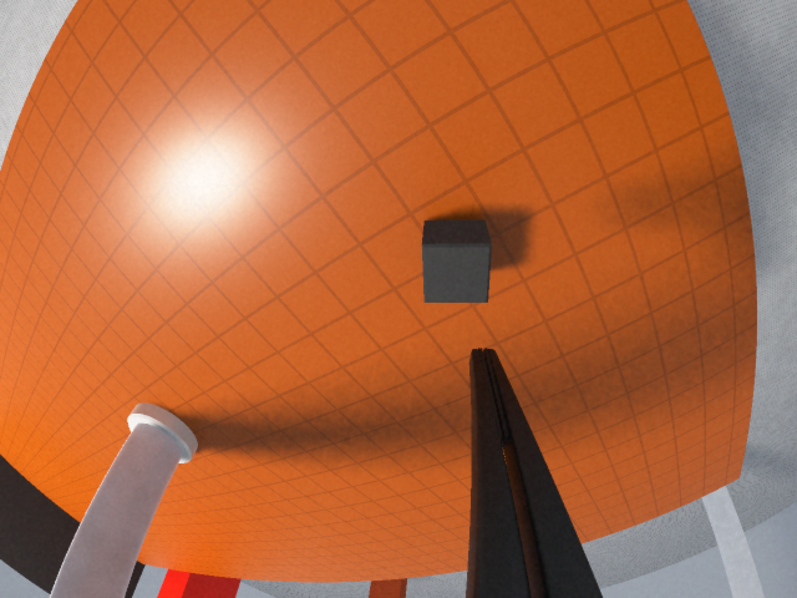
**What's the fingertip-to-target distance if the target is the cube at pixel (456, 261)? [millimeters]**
around 69 mm

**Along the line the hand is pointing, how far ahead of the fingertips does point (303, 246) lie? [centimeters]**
around 11.4 cm

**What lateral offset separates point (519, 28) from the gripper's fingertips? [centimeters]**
right by 3.3 cm

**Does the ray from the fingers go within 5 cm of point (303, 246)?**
no

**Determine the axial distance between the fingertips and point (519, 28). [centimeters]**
around 10.8 cm

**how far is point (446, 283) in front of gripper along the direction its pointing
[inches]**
around 2.7 in

